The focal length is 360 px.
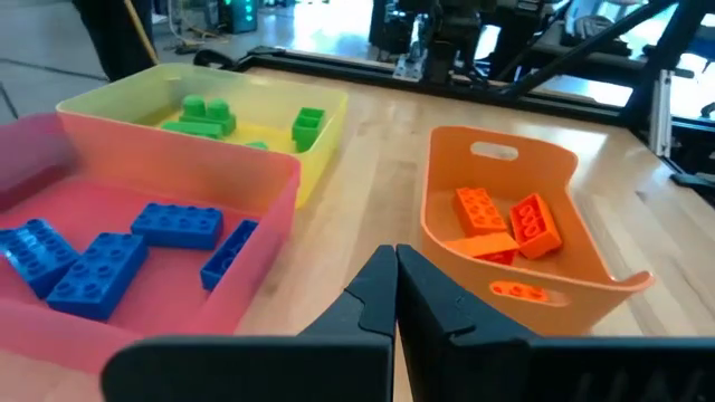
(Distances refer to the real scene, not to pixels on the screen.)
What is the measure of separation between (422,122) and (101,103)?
0.42 metres

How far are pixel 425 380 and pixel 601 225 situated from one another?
0.41 metres

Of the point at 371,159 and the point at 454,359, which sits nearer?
the point at 454,359

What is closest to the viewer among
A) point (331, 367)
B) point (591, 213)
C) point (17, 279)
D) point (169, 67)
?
point (331, 367)

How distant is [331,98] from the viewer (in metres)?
0.46

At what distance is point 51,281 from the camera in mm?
240

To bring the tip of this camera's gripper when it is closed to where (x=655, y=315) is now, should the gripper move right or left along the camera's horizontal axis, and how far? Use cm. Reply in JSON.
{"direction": "right", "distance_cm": 22.9}

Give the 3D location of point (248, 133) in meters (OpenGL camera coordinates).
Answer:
(-0.147, 0.094, -0.476)

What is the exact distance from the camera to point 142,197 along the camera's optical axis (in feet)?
1.13

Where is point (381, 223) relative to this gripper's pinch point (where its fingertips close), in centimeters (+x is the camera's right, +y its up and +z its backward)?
(1.0, 0.0, -24.4)

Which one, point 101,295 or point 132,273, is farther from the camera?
point 132,273

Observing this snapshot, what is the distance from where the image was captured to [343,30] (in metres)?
4.78

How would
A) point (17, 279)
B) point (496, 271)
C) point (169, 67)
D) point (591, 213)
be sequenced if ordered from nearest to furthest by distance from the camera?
point (496, 271)
point (17, 279)
point (591, 213)
point (169, 67)

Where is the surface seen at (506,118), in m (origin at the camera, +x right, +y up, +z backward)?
(0.257, 0.150, -0.633)

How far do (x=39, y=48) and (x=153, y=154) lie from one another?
416.0 cm

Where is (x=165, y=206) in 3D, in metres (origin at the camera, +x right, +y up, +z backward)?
(-0.163, -0.001, -0.302)

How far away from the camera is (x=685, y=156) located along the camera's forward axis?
0.66m

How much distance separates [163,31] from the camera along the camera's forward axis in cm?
403.5

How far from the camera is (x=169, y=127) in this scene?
399mm

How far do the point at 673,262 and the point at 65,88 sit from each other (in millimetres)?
3462

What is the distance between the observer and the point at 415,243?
333 mm

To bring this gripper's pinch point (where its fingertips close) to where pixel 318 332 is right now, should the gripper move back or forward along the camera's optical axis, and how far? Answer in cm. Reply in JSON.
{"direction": "back", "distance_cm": 5.0}

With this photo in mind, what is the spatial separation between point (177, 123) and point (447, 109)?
43.0 cm

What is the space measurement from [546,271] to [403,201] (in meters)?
0.15

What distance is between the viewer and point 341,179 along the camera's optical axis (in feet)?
1.35

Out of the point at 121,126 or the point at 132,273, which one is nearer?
the point at 132,273

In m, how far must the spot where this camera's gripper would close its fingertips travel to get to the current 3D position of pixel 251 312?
0.18
